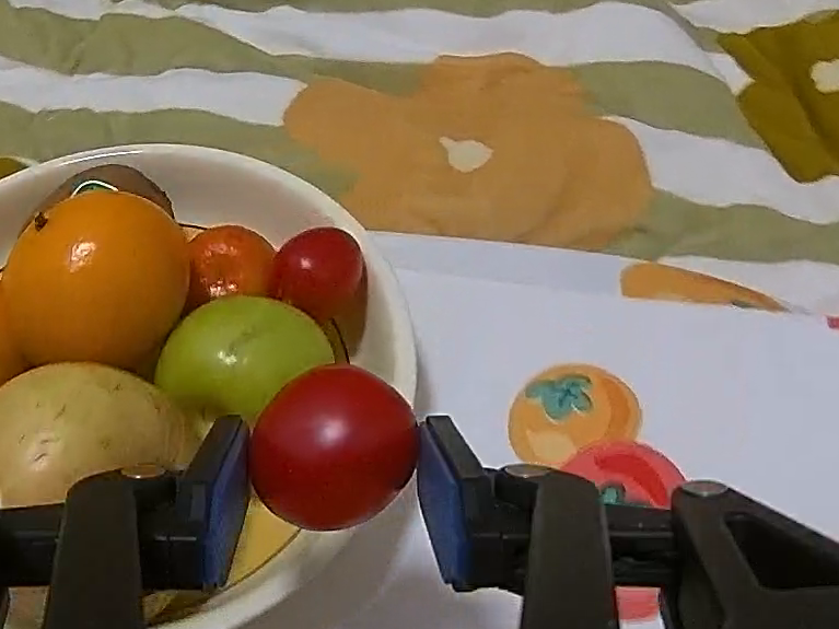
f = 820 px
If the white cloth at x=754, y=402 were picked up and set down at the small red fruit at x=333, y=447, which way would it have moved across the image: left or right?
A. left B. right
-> A
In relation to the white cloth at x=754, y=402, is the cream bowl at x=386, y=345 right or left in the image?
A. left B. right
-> A
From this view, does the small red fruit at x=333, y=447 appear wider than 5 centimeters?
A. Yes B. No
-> B
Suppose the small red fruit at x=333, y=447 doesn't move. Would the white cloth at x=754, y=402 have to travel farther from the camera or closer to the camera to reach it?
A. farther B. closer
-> B
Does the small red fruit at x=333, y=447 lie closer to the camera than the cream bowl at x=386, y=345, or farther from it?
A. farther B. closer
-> B
